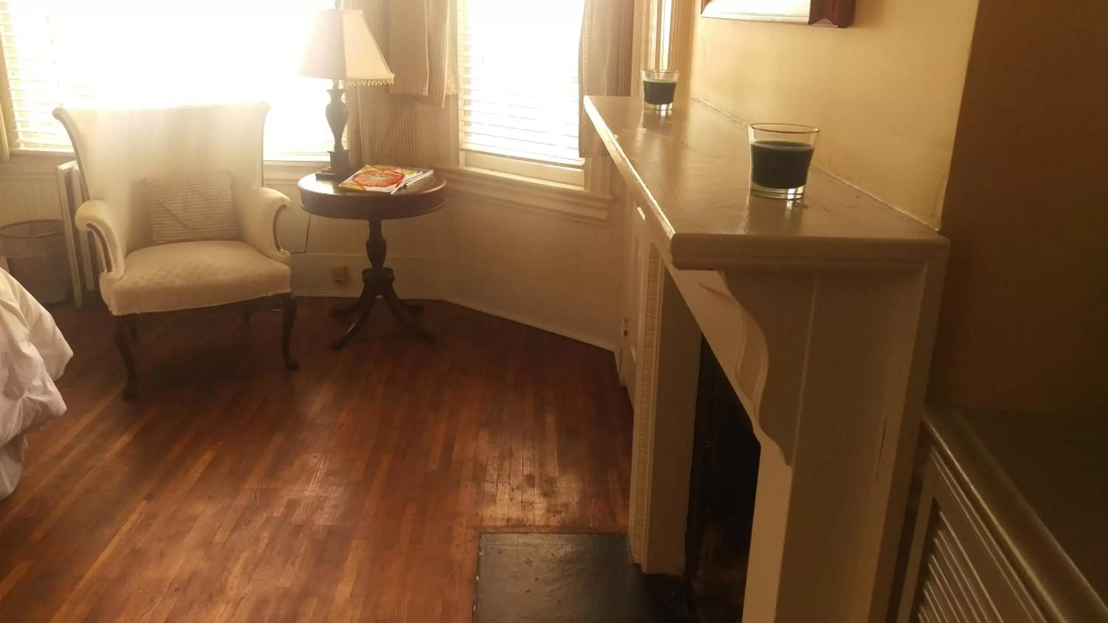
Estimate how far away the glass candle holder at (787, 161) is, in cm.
93.2
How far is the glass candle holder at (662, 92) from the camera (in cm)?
169.9
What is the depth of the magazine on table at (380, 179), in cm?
337.3
